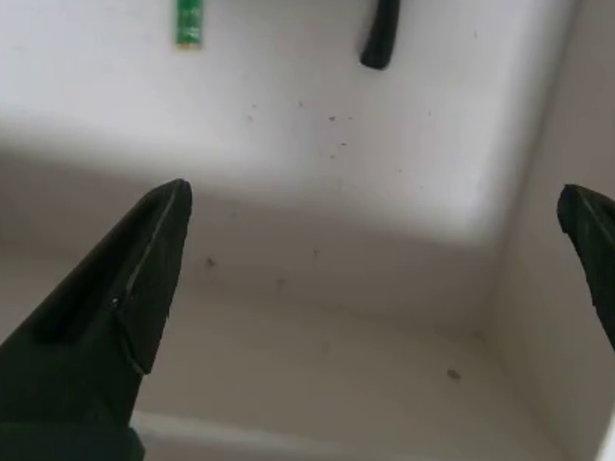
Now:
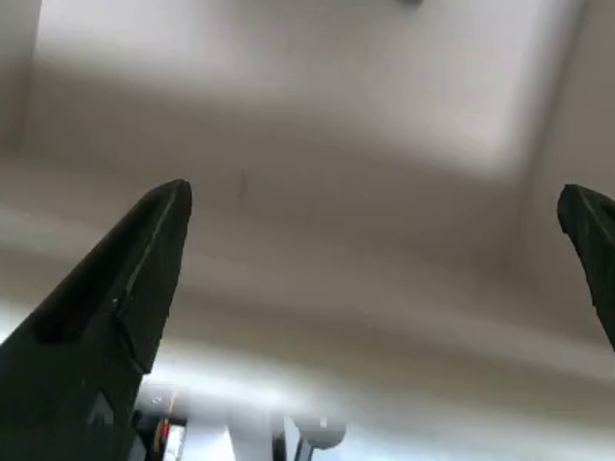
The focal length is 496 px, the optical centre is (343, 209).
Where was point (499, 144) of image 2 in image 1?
[478, 210]
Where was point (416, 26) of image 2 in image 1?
[386, 91]
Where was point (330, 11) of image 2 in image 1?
[294, 79]
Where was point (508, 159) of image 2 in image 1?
[488, 226]
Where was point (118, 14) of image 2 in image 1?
[68, 91]
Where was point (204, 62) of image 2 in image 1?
[163, 138]
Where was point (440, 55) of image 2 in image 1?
[413, 120]
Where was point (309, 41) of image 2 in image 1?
[273, 111]
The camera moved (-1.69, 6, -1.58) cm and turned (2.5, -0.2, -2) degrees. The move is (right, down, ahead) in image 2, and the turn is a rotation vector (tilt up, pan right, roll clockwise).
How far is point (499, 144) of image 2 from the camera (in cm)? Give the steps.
In image 1: (478, 210)
Lens distortion: small
With the camera's turn undone = (478, 210) rotated by (-2.5, 0.2, 2) degrees = (480, 236)
Shift in y = 236 - 144 = 92 px
Pixels from centre = 236 - 209 = 27 px
Depth = (focal length · move down - pixels from centre · move ahead) / shift = (496 · 6 - 27 · (-1.58)) / 92 = (2976 - (-42.66)) / 92 = 3018.66 / 92 = 32.8 cm
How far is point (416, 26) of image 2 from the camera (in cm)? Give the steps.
In image 1: (386, 91)
Lens distortion: small
With the camera's turn undone = (386, 91) rotated by (-2.5, 0.2, 2) degrees = (391, 115)
Shift in y = 115 - 26 = 89 px
Pixels from centre = 115 - 209 = -94 px
Depth = (focal length · move down - pixels from centre · move ahead) / shift = (496 · 6 - (-94) · (-1.58)) / 89 = (2976 - 148.52) / 89 = 2827.48 / 89 = 31.8 cm
